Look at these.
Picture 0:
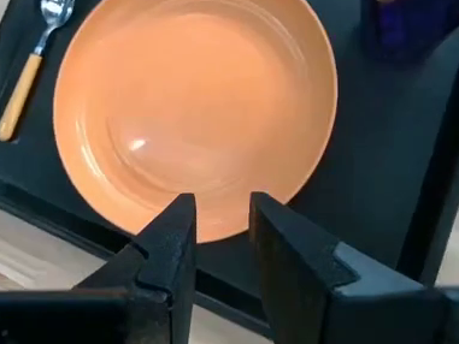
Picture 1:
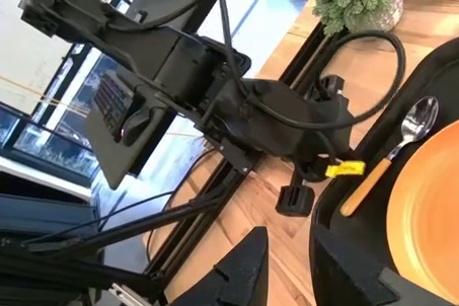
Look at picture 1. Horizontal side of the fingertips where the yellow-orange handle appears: right
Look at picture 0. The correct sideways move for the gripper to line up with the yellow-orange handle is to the left.
